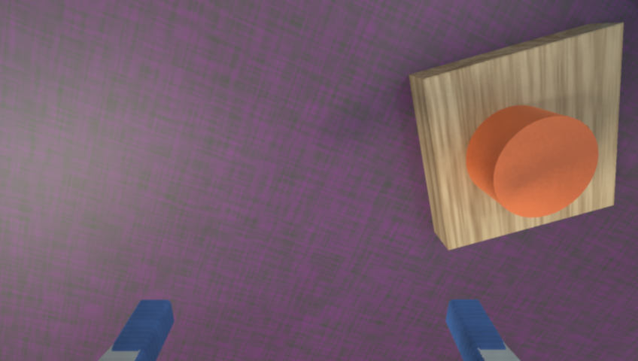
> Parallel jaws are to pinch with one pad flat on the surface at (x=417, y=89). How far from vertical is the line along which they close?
Roughly 90°.
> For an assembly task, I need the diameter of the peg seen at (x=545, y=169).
Roughly 0.045 metres.
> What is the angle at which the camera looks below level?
Roughly 68°.
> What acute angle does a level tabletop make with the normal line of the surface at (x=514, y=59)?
Roughly 89°.
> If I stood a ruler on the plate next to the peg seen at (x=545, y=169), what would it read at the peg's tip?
Roughly 0.025 metres.
